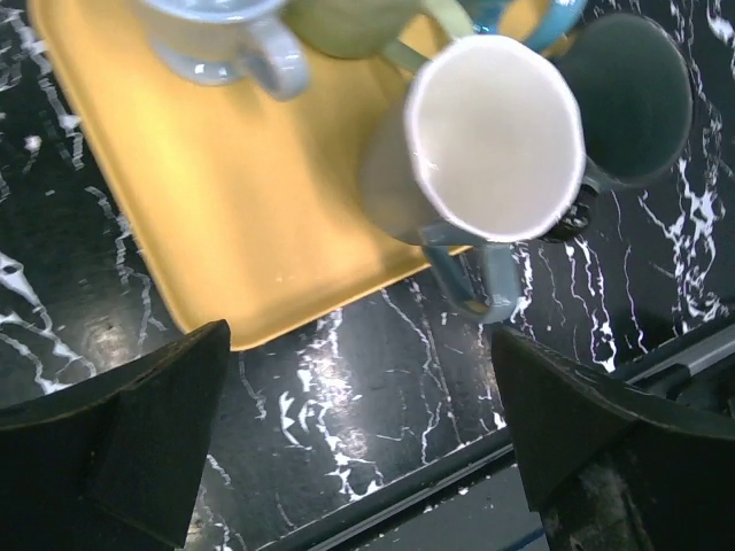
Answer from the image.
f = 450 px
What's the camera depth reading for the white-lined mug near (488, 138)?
roughly 18.3 centimeters
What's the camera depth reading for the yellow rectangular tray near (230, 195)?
roughly 25.5 centimeters
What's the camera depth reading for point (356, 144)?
roughly 27.8 centimeters
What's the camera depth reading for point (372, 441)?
roughly 28.8 centimeters
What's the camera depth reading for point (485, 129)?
roughly 18.2 centimeters
